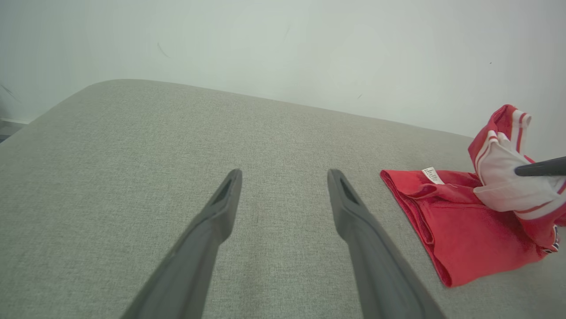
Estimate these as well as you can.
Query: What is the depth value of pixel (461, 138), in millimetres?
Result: About 574 millimetres
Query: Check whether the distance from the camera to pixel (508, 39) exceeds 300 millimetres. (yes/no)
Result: Yes
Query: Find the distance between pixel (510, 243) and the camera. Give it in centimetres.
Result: About 26 centimetres
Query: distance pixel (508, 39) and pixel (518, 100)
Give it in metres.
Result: About 0.26 metres
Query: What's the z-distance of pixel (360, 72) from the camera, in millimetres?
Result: About 628 millimetres
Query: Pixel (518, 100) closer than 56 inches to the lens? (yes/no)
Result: Yes
